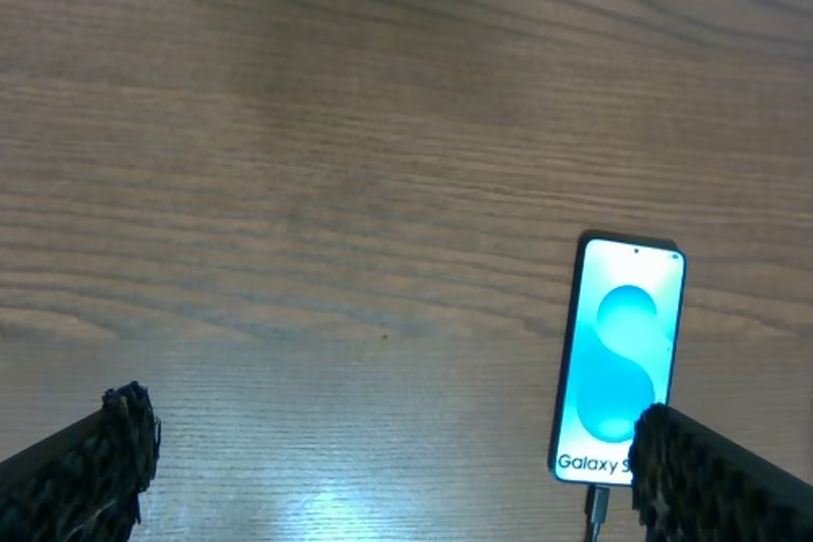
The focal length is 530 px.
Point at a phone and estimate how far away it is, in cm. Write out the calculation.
Pixel: (630, 267)
Edges: (601, 484), (634, 236)
Apparent size = √((634 − 601)² + (484 − 236)²) = 250 px
True size ≈ 16.2 cm
Distance from the camera = focal length × true size ÷ apparent size = 530 × 16.2 ÷ 250 = 34.3 cm
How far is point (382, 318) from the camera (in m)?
0.322
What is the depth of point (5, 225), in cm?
28.5
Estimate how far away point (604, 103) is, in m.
0.350
